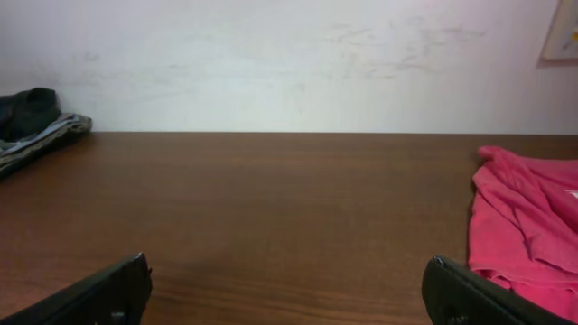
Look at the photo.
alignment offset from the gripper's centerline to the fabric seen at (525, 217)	0.282m to the right, 0.132m down
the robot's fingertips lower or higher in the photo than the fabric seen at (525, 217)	lower
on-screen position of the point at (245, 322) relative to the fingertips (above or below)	below
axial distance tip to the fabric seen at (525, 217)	0.217m
